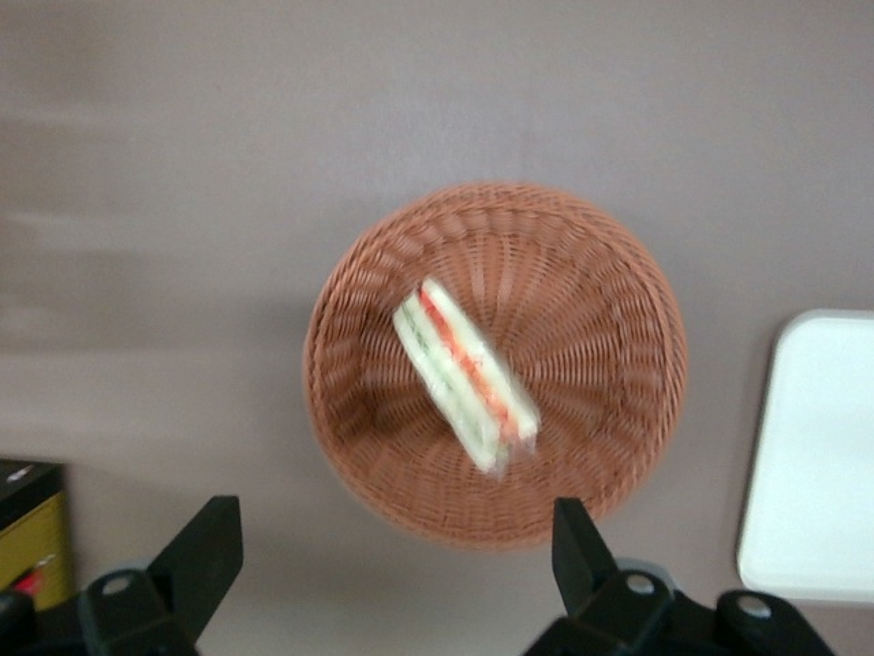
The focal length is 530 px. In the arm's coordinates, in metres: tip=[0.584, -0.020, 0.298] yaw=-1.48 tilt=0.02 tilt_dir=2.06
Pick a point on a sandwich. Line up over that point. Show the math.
Sandwich: at (464, 377)
Going straight down, the gripper lands at: (429, 352)
Gap right in the image ≈ 0.026 m
Gap up in the image ≈ -0.013 m
Image right, in the arm's axes = (cos(yaw), sin(yaw)) = (cos(-1.48), sin(-1.48)) = (0.091, -0.996)
Image up, in the arm's axes = (-sin(yaw), cos(yaw)) = (0.996, 0.091)
Move = gap right × image right + gap up × image up = 0.026 × (0.091, -0.996) + (-0.013) × (0.996, 0.091) = (-0.011, -0.027) m
Goal = tip + move = (0.584, -0.020) + (-0.011, -0.027) = (0.573, -0.047) m
Length of the move = √((-0.011)² + (-0.027)²) = 0.029 m
Lined up to begin with (within 0.02 m)? 0.029 ≥ 0.02, so no
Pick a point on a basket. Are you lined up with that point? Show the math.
Basket: at (601, 313)
Going straight down, the gripper lands at: (429, 352)
Gap right in the image ≈ 0.140 m
Gap up in the image ≈ 0.019 m
Image right, in the arm's axes = (cos(yaw), sin(yaw)) = (cos(-1.48), sin(-1.48)) = (0.091, -0.996)
Image up, in the arm's axes = (-sin(yaw), cos(yaw)) = (0.996, 0.091)
Move = gap right × image right + gap up × image up = 0.140 × (0.091, -0.996) + 0.019 × (0.996, 0.091) = (0.032, -0.138) m
Goal = tip + move = (0.584, -0.020) + (0.032, -0.138) = (0.616, -0.158) m
Length of the move = √(0.032² + (-0.138)²) = 0.142 m
Lined up (within 0.02 m)? 0.142 ≥ 0.02, so no
